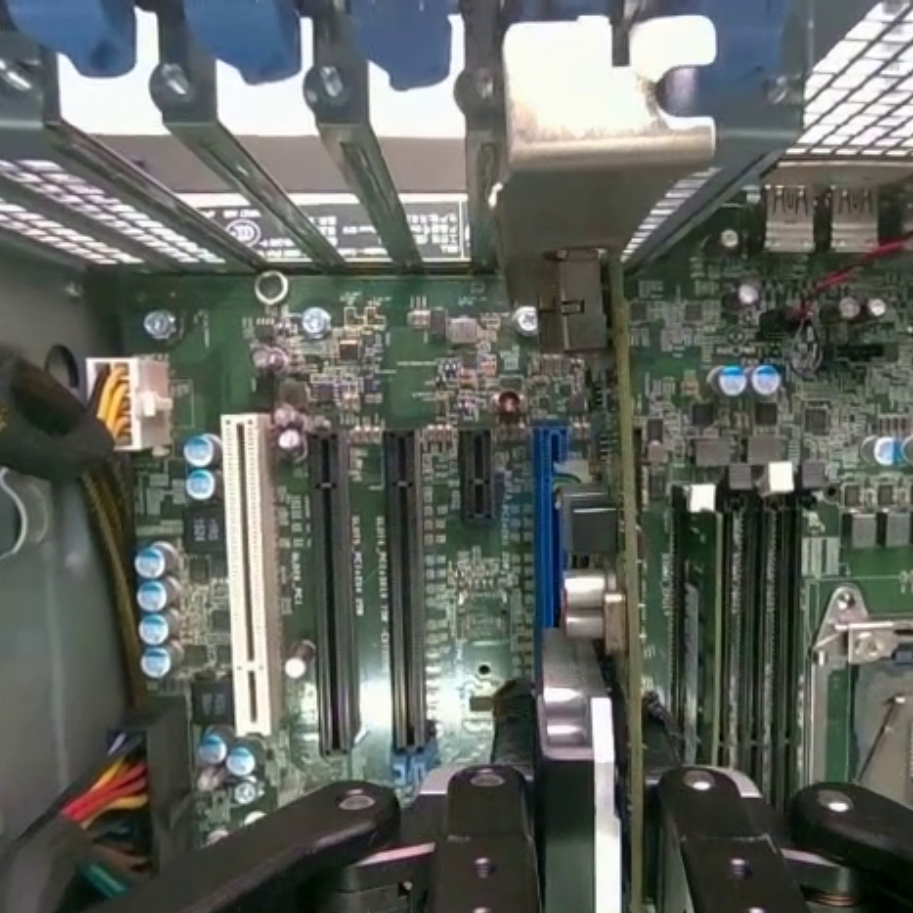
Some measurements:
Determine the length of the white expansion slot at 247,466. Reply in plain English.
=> A ruler laid along the white expansion slot at 247,466 would read about 3.3 inches.
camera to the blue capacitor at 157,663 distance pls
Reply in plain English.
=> In camera coordinates, the blue capacitor at 157,663 has a depth of 8.1 inches.
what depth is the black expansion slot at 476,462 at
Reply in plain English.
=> From the viewpoint of this photo, the black expansion slot at 476,462 is 8.3 inches away.
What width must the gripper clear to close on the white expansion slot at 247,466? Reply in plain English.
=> The width of the white expansion slot at 247,466 is 0.5 inches.
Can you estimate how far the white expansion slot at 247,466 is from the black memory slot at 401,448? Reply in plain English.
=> The actual distance between the black memory slot at 401,448 and the white expansion slot at 247,466 is close to 1.6 inches.
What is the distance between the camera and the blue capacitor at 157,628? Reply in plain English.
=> From the lens, the blue capacitor at 157,628 is about 8.1 inches away.
